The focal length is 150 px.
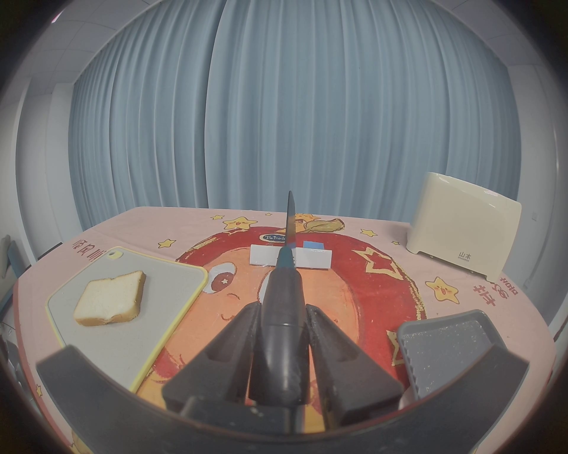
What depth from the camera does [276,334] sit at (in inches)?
2.45

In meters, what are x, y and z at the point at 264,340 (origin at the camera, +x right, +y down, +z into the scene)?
(-0.009, 0.053, 0.061)

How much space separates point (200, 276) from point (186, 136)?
102.5 centimetres

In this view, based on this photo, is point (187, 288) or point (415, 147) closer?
point (187, 288)

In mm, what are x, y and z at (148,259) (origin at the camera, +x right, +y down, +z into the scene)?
(-224, 54, 201)

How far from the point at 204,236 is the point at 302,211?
0.71 meters

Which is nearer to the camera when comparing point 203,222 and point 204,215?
point 203,222

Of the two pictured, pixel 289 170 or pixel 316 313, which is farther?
pixel 289 170

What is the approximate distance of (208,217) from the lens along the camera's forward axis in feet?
1.28

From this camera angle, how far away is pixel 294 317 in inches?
2.77

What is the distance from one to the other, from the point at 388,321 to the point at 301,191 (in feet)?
2.70

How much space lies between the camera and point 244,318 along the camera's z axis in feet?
0.23

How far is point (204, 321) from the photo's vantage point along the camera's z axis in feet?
0.42

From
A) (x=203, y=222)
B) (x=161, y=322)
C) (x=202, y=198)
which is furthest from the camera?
(x=202, y=198)

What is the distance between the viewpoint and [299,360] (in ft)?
0.18

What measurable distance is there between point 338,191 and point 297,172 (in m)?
0.26

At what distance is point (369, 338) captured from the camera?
11.3cm

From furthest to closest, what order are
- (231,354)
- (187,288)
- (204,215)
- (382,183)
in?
(382,183)
(204,215)
(187,288)
(231,354)

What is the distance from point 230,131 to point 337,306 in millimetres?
995

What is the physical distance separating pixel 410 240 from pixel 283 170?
0.74 meters

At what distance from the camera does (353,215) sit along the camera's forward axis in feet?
3.03

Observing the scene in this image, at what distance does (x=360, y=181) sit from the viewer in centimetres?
84.0

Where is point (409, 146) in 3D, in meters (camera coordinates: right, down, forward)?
(0.761, -0.488, 0.706)
